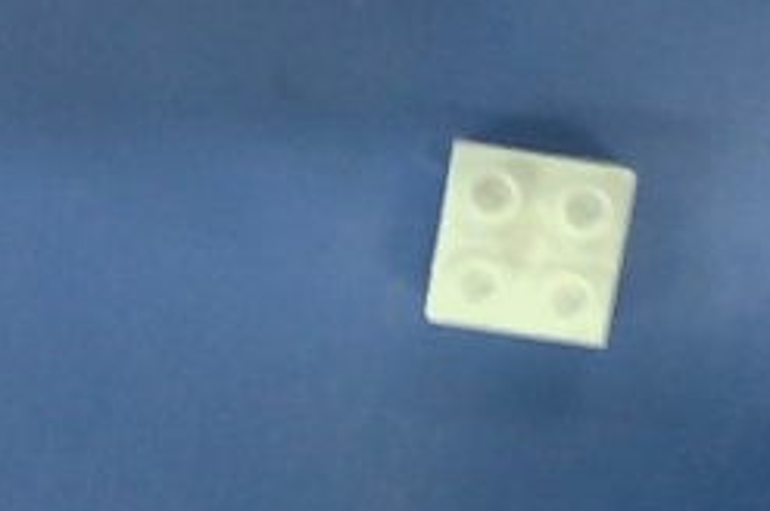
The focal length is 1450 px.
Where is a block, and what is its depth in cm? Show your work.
Pixel: (531, 222)
Edges: (439, 230), (621, 259)
Apparent span = sqrt((621 - 439)^2 + (259 - 230)^2) = 184 px
True span ≈ 3.1 cm
Depth = focal length * true span / apparent span = 1450 * 3.1 / 184 = 24.4 cm
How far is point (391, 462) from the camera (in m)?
0.266
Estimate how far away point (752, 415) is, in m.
0.267
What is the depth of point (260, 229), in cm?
25.9
